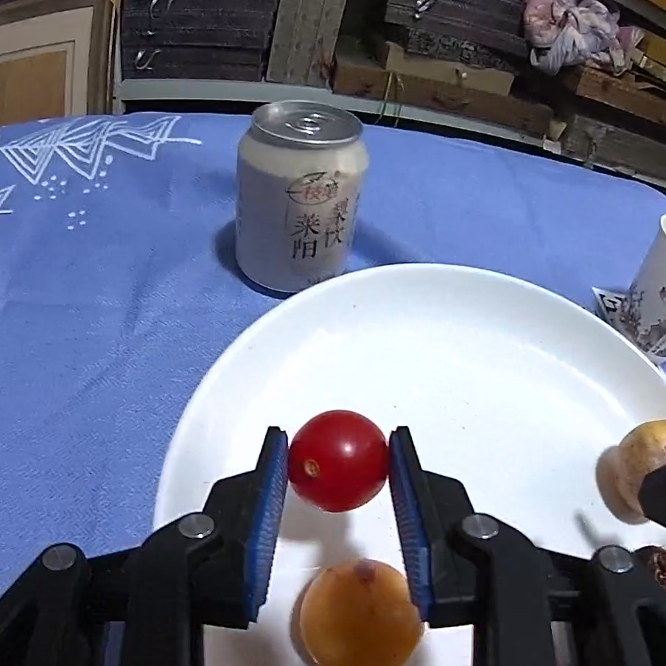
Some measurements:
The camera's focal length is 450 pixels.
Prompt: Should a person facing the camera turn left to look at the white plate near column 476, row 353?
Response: yes

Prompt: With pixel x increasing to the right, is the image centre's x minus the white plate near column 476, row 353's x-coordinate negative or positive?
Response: negative

